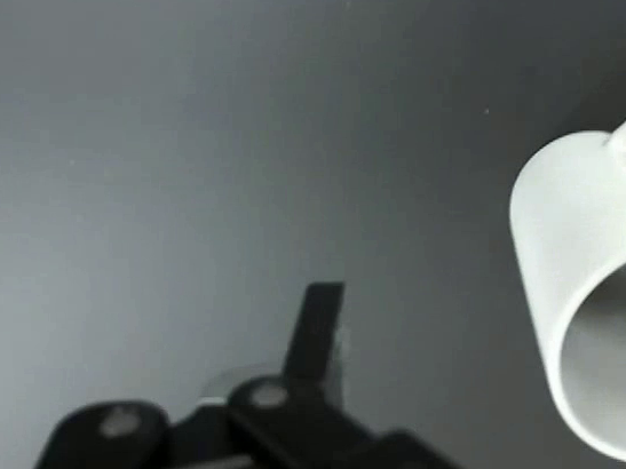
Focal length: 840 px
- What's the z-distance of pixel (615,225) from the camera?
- 0.260 m.
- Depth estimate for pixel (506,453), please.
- 0.436 m.
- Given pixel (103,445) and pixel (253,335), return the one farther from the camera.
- Pixel (253,335).
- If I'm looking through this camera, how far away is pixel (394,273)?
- 0.394 m.
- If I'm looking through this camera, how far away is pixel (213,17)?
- 0.349 m.
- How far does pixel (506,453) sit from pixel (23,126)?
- 0.283 m.
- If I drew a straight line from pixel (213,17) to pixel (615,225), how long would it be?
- 0.184 m.
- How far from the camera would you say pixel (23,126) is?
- 0.374 m.
